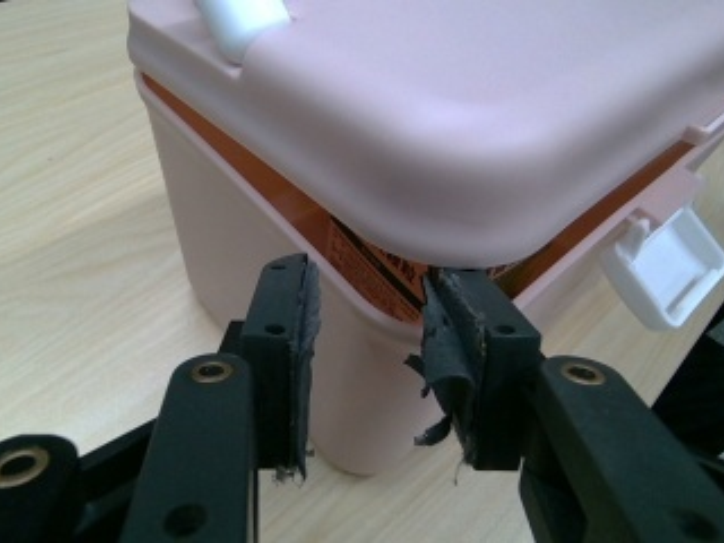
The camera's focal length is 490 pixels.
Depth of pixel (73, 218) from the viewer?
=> About 28.1 cm from the camera.
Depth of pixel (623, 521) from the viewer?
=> About 5.0 cm from the camera.
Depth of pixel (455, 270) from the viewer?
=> About 9.7 cm from the camera.
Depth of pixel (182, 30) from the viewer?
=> About 14.1 cm from the camera.
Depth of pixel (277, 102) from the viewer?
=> About 10.8 cm from the camera.
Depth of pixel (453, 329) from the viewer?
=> About 8.9 cm from the camera.
